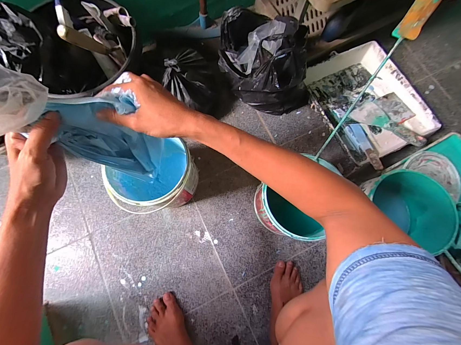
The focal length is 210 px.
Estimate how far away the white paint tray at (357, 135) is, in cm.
64.4
